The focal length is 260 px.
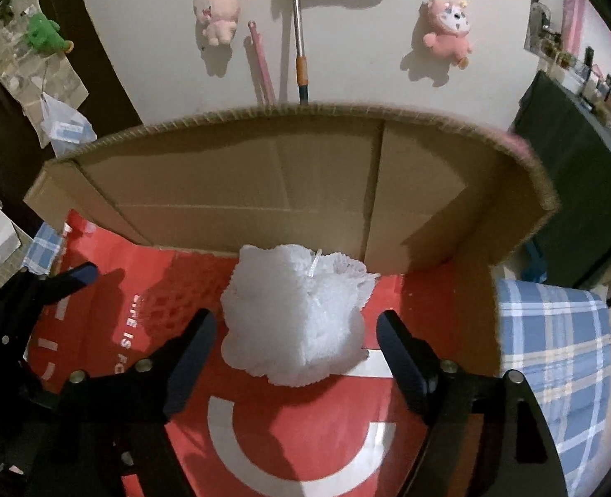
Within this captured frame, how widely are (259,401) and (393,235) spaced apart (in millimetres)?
149

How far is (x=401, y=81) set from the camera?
0.753 m

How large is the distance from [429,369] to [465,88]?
1.056 metres

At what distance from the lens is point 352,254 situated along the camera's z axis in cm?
18.3

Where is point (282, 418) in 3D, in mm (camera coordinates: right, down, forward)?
(-15, 122, 154)

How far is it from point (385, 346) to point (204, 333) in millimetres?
78

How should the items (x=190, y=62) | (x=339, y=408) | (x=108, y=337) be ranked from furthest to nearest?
(x=190, y=62) > (x=108, y=337) > (x=339, y=408)

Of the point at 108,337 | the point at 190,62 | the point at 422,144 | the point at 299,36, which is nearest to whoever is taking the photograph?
the point at 422,144

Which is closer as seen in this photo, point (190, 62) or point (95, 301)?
point (95, 301)

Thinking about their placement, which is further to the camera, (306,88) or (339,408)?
(306,88)

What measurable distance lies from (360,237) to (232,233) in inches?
3.64

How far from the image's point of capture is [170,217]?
0.178 metres

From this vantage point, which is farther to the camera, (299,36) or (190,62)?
(190,62)

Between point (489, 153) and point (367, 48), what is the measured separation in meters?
0.886

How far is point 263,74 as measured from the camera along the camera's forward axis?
803 millimetres

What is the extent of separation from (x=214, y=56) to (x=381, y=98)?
2.257 feet

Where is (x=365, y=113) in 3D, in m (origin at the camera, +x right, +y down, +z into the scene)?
(0.023, -0.051, 0.085)

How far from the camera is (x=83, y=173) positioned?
137 mm

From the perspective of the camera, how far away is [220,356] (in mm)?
180

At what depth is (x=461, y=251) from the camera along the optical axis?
150 mm

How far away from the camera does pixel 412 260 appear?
175mm

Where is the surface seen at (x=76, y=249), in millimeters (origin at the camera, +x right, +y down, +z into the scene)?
(-241, 1, 189)

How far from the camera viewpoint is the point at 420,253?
166 mm
